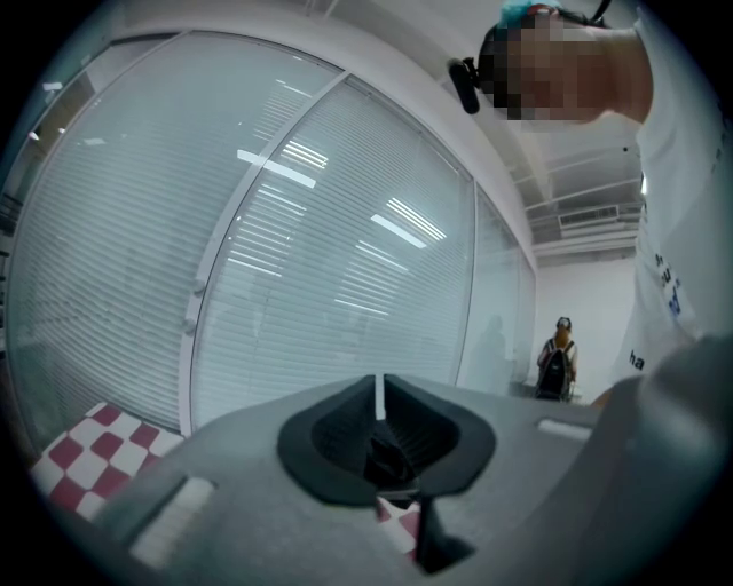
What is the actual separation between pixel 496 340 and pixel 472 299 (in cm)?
61.3

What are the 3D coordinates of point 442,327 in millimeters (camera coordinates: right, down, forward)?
(372, 182, 836)

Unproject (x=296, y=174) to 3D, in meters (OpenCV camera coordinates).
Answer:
(-0.245, -0.394, 0.483)

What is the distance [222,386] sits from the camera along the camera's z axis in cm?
35.8

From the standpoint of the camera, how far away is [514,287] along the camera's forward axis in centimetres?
159.3

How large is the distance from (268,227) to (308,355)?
40.3 centimetres

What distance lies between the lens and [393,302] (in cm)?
67.4

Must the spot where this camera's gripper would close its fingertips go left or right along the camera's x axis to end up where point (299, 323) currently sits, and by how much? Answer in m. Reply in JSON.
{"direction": "left", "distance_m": 0.217}

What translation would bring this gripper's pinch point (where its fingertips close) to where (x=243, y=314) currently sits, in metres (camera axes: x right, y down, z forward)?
(-0.351, 0.005, 0.296)

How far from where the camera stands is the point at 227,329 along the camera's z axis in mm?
381

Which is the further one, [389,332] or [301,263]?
[389,332]

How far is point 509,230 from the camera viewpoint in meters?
1.582

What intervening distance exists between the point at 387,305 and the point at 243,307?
0.483m

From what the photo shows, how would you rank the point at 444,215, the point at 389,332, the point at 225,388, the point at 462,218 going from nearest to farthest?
the point at 225,388
the point at 389,332
the point at 444,215
the point at 462,218

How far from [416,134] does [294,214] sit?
3.245ft

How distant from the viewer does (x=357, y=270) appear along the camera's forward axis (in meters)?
0.598

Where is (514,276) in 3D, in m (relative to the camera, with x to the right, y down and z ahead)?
(1.639, -0.183, 1.617)

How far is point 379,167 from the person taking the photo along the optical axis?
672 millimetres

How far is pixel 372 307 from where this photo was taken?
62.3 cm

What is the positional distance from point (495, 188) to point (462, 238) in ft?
3.816

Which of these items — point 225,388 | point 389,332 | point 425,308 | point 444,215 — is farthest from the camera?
point 444,215

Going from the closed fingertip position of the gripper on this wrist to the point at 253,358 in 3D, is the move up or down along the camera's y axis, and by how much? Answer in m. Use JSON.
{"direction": "down", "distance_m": 0.133}

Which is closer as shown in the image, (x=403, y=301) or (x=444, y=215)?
(x=403, y=301)

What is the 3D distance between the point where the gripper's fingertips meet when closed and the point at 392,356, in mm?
594

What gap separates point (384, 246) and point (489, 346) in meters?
1.182

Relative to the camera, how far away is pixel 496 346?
125.9 centimetres
